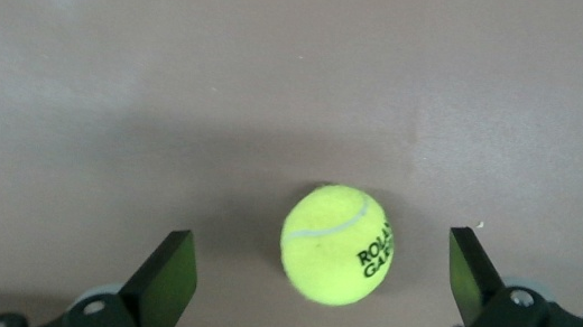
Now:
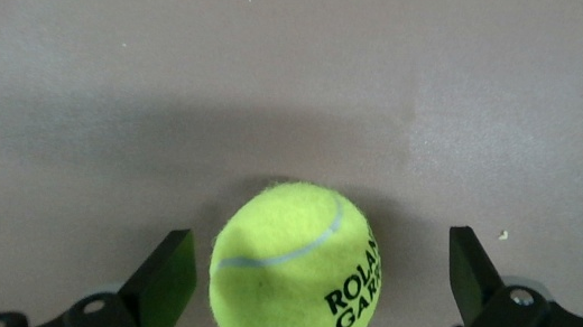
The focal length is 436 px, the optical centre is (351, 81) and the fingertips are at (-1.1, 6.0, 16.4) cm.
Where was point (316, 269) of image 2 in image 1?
[351, 238]
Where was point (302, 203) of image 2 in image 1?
[341, 197]
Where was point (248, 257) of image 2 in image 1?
[308, 229]
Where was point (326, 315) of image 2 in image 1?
[358, 265]
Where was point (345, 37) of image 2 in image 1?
[368, 83]
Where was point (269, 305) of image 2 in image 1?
[322, 259]
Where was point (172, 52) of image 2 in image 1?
[246, 94]
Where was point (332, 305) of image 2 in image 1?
[361, 259]
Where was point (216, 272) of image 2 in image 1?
[287, 239]
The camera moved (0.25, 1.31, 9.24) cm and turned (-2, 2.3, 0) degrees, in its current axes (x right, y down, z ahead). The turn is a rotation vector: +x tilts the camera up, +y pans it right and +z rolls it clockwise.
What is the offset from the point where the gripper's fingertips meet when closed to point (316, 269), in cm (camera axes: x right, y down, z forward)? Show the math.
Same point in image 1: (351, 238)
Lens distortion: small
Corrected for the turn = (351, 238) rotated by (2, -2.3, 0) degrees = (334, 221)
Parallax in y = 221 − 269 = -48 px
Pixels from centre = 221 − 81 = 140 px
Depth = (focal length × move down − pixels from centre × move ahead) / parallax = (436 × 1.31 − 140 × 9.24) / (-48) = (571.16 − 1293.6) / (-48) = -722.44 / (-48) = 15.1 cm
Right of the camera = (x − centre x) × depth / focal length = (316 − 351) × 15.1 / 436 = -1.2 cm
Down from the camera = (y − centre y) × depth / focal length = (269 − 81) × 15.1 / 436 = 6.5 cm
Offset = (right, down, depth) − fingertips = (-1.2, 6.5, 15.1) − (-1.1, 6.0, 16.4) = (-0.1, 0.5, -1.3) cm
Between the fingers? yes
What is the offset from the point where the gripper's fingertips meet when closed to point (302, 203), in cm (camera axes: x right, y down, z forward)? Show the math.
Same point in image 1: (341, 197)
Lens distortion: small
Corrected for the turn = (341, 197) rotated by (2, -2.3, 0) degrees = (324, 181)
Parallax in x = 324 − 302 = 22 px
Pixels from centre = 324 − 351 = -27 px
Depth = (focal length × move right − pixels from centre × move ahead) / parallax = (436 × 0.25 − (-27) × 9.24) / 22 = (109 − (-249.48)) / 22 = 358.48 / 22 = 16.3 cm
Right of the camera = (x − centre x) × depth / focal length = (302 − 351) × 16.3 / 436 = -1.8 cm
Down from the camera = (y − centre y) × depth / focal length = (203 − 81) × 16.3 / 436 = 4.6 cm
Offset = (right, down, depth) − fingertips = (-1.8, 4.6, 16.3) − (-1.1, 6.0, 16.4) = (-0.7, -1.4, -0.1) cm
Between the fingers? maybe
